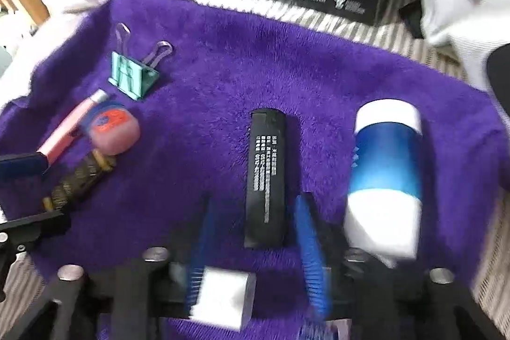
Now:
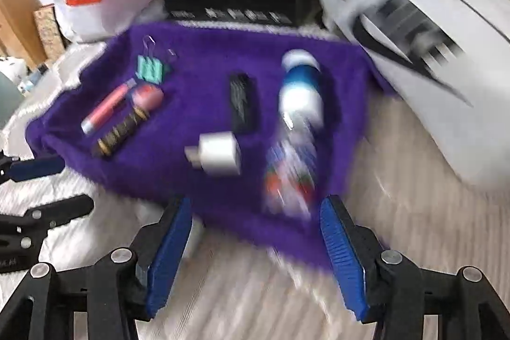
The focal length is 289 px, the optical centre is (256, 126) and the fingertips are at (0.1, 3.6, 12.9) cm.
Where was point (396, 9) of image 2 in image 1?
out of view
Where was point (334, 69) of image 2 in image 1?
[440, 131]
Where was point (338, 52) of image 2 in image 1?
[454, 99]
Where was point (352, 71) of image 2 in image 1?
[474, 149]
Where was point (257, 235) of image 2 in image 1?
out of view
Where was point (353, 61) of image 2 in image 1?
[477, 125]
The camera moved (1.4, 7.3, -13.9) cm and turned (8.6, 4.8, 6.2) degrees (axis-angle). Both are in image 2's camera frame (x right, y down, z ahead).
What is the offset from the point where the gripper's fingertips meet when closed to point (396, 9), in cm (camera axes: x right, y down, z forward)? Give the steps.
In image 1: out of view, so can't triangulate
Depth ≈ 20.9 cm
Right of the camera ≈ 11.8 cm
Down from the camera ≈ -9.9 cm
Offset = (right, down, depth) - fingertips = (11.8, -9.9, 20.9) - (0.1, 3.6, 12.9) = (11.7, -13.5, 8.0) cm
Between the fingers? no
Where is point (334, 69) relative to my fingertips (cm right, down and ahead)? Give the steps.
In image 1: (440, 131)
Lens distortion: large, but it mostly cancels out here
With the camera's turn undone = (440, 131) rotated by (-8.6, -4.8, -6.2) degrees = (411, 155)
Parallax in y = 155 - 69 = 86 px
Pixels from centre = 155 - 126 = 29 px
Depth = (focal length * move down - pixels from centre * move ahead) / parallax = (289 * 7.3 - 29 * (-13.9)) / 86 = (2109.7 - (-403.1)) / 86 = 2512.8 / 86 = 29.2 cm
Right of the camera ≈ 8.2 cm
Down from the camera ≈ -6.0 cm
Offset = (right, down, depth) - fingertips = (8.2, -6.0, 29.2) - (0.1, 3.6, 12.9) = (8.1, -9.6, 16.3) cm
Between the fingers? no
